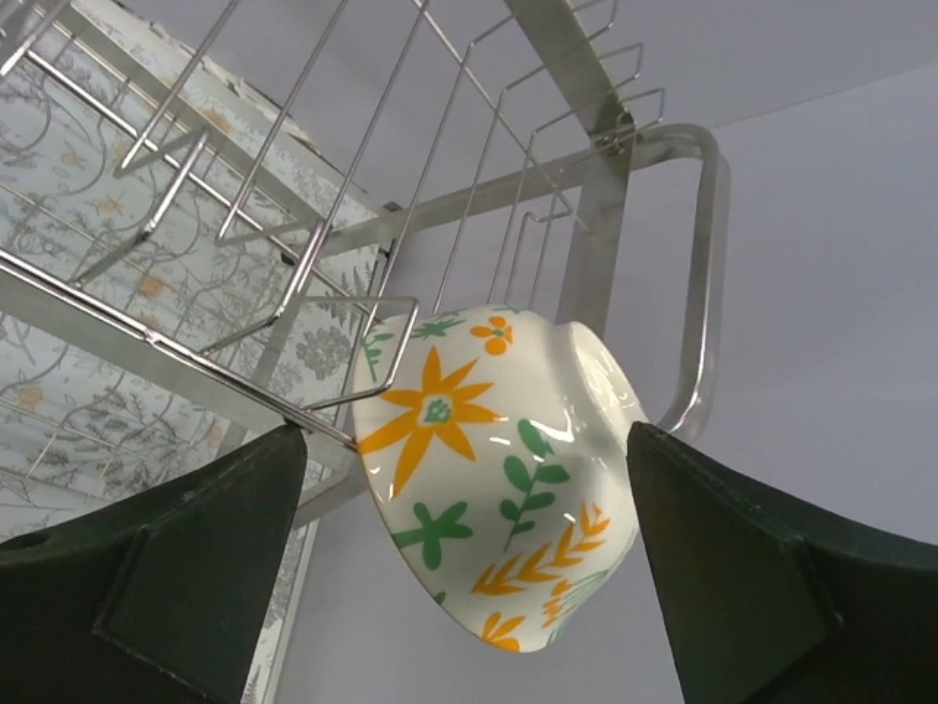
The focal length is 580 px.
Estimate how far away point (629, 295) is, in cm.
48.5
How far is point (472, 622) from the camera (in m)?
0.154
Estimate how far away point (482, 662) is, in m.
0.446
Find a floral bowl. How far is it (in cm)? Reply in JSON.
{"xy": [491, 477], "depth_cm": 14.9}
